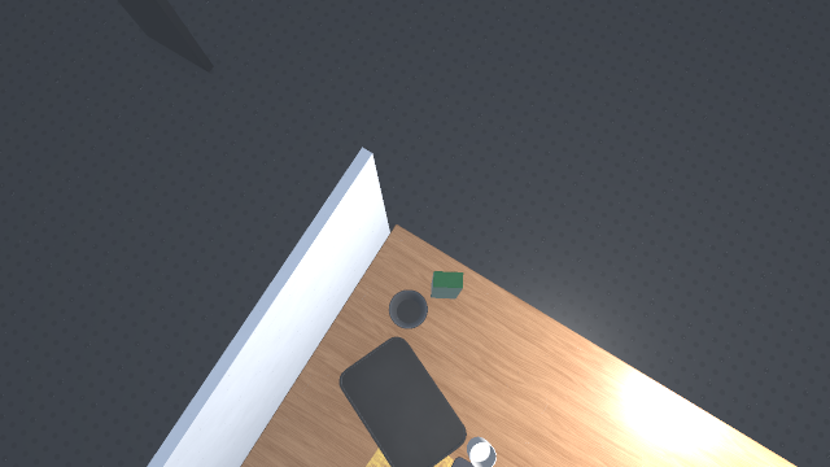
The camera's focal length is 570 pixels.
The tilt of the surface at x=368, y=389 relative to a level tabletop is 0 deg.
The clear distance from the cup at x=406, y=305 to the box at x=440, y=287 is 0.016 m.
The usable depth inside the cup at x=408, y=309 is 0.059 m.
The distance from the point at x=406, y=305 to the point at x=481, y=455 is 0.350 m.
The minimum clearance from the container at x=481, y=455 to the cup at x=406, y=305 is 0.256 m.
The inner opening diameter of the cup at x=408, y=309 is 0.078 m.
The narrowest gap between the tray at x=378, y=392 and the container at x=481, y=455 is 0.009 m.
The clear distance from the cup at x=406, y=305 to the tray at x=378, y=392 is 0.027 m.
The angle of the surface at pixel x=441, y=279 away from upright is 89 deg.
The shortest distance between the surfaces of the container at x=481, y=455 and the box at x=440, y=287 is 0.292 m.
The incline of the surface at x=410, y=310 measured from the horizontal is 0 deg.
